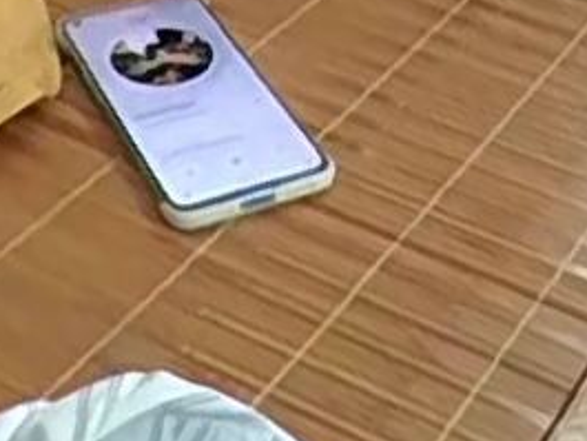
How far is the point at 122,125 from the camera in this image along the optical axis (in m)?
0.593

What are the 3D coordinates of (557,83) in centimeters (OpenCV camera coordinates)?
(12.5, -6.5, 64.0)

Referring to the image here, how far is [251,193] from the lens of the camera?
1.840 feet

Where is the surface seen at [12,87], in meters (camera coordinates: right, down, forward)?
(-0.120, -0.057, 0.589)

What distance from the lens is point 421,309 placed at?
523mm

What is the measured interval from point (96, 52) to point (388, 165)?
0.487 ft

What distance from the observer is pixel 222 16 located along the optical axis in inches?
26.23

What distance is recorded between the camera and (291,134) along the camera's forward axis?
0.582 meters

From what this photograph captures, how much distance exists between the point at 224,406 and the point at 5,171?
23.1cm

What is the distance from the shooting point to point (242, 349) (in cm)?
50.6

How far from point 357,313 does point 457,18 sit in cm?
21.7

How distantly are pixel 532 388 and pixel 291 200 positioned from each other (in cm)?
13.3

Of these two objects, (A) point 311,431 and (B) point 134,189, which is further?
(B) point 134,189

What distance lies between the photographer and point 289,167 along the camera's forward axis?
0.570 meters

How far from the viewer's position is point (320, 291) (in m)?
0.529

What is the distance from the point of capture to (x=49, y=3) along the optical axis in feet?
2.267

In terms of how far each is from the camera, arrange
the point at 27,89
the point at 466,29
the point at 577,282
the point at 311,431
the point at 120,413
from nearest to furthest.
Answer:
the point at 120,413 < the point at 311,431 < the point at 577,282 < the point at 27,89 < the point at 466,29

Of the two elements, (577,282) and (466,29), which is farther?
(466,29)

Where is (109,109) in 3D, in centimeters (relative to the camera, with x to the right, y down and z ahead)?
(-8.0, -4.9, 60.2)

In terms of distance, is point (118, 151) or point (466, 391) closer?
point (466, 391)

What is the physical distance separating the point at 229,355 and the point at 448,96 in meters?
0.188

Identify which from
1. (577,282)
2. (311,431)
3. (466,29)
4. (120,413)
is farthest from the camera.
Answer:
(466,29)
